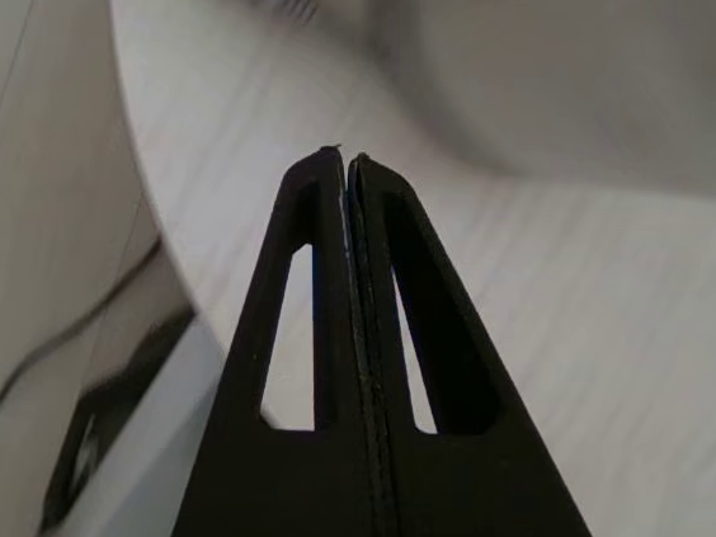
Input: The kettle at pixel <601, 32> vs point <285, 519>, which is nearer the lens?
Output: Point <285, 519> is nearer the lens.
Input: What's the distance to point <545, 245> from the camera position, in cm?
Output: 36.8 centimetres from the camera.
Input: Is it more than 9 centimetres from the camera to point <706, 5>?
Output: yes
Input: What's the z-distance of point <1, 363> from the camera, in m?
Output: I'd estimate 1.041 metres.
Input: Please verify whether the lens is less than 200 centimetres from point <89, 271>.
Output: yes
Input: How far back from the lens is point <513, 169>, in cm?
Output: It's roughly 33.9 centimetres from the lens.
